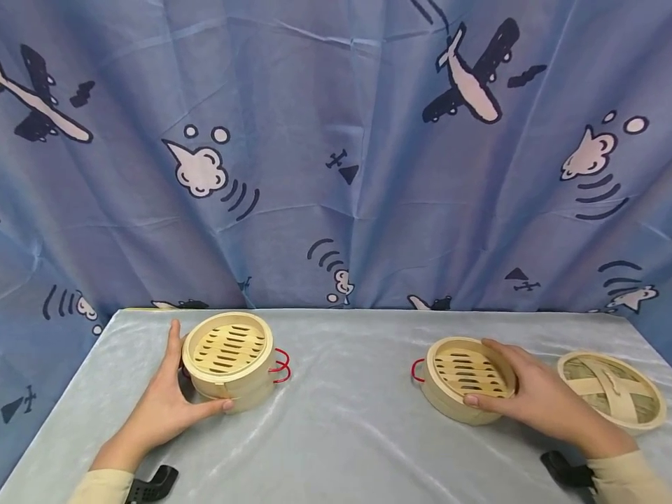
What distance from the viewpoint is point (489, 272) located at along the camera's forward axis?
0.638 metres

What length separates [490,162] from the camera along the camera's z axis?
0.513 metres

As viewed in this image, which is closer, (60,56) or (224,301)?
(60,56)

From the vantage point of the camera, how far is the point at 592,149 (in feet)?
1.664

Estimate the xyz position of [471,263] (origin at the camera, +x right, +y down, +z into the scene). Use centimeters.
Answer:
(23.3, 2.1, 60.8)

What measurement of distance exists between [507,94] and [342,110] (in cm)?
21.4

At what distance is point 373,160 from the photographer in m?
0.471

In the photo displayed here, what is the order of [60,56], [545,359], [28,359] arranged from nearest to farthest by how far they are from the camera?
[60,56], [28,359], [545,359]

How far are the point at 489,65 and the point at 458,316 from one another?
1.516 feet

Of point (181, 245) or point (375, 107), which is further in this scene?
point (181, 245)

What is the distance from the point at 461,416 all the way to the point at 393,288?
9.91 inches

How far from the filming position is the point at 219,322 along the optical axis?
53.1 centimetres

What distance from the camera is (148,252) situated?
567 millimetres

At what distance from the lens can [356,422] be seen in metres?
0.501

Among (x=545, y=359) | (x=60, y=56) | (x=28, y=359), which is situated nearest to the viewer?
(x=60, y=56)

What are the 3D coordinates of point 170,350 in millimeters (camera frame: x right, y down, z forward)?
(-233, 154, 450)

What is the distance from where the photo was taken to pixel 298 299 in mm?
678

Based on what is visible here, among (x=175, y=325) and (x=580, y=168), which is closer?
(x=175, y=325)

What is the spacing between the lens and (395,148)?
460 mm

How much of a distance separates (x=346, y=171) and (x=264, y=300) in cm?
33.8

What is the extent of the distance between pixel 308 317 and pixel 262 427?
0.227 metres

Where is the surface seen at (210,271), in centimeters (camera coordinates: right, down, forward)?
(-23.0, 3.9, 59.3)

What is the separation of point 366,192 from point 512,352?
33.1 centimetres
